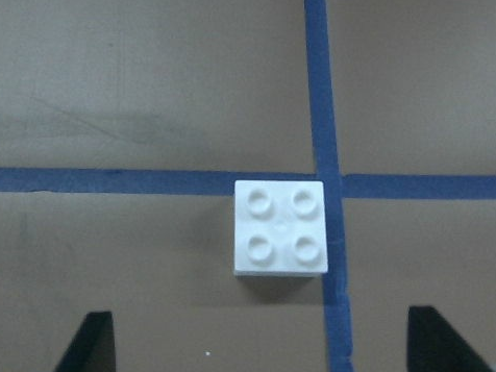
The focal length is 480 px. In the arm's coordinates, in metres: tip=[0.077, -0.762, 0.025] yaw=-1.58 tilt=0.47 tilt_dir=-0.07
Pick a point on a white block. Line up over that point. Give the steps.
White block: at (278, 224)
Going straight down, the gripper lands at: (254, 325)
Gap right in the picture: about 0.008 m
Gap up in the picture: about 0.032 m
Picture right, in the arm's axes = (cos(yaw), sin(yaw)) = (cos(-1.58), sin(-1.58)) = (-0.009, -1.000)
Picture up, in the arm's axes = (-sin(yaw), cos(yaw)) = (1.000, -0.009)
Move = gap right * picture right + gap up * picture up = 0.008 * (-0.009, -1.000) + 0.032 * (1.000, -0.009) = (0.032, -0.008) m
Target = tip + move = (0.077, -0.762) + (0.032, -0.008) = (0.109, -0.770) m
Length of the move = sqrt(0.032^2 + (-0.008)^2) = 0.033 m
Lined up already (within 0.02 m)? 0.033 >= 0.02, so no
